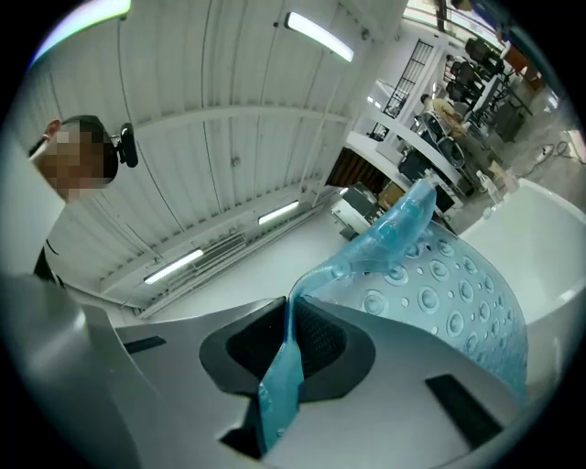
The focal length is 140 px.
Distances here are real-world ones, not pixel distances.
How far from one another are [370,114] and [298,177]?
207.2 centimetres

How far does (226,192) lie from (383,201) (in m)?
3.18

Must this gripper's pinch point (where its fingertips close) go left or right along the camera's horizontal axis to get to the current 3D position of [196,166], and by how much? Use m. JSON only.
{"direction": "left", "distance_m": 1.193}

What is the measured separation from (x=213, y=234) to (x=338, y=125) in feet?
11.81

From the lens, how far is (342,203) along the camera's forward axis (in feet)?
19.27

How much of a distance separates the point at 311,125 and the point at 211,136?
5.780 ft

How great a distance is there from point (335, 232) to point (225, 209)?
12.451 ft

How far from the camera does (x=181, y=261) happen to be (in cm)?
192.3

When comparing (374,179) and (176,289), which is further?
(374,179)

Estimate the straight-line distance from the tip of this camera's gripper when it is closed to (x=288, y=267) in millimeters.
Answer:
3791

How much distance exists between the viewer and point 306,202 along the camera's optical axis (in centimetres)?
438.8

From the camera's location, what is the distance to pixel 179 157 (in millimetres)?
1179

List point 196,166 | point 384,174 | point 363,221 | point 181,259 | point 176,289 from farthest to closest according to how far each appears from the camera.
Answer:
point 363,221, point 384,174, point 176,289, point 181,259, point 196,166

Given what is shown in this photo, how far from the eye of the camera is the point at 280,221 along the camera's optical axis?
4269 mm

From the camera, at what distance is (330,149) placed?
3115mm

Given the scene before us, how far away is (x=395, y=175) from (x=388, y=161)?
80.7 centimetres

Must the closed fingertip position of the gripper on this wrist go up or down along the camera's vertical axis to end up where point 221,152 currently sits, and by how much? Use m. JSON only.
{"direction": "up", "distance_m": 1.069}

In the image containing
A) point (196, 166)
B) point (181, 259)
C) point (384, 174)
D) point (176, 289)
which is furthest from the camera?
point (384, 174)

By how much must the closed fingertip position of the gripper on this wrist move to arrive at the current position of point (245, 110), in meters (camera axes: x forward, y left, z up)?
(1.056, 0.499, 1.359)

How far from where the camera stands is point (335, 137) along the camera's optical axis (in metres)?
2.83

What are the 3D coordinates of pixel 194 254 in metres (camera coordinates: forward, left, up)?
(2.058, 1.686, -0.400)

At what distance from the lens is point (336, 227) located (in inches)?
197.26

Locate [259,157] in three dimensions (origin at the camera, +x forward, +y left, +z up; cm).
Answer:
(200.9, 52.7, 117.8)

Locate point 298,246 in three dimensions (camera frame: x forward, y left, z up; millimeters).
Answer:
(4207, -166, -491)

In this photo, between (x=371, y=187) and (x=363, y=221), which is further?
(x=363, y=221)

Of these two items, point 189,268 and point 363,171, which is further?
point 363,171

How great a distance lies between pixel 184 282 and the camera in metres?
2.52
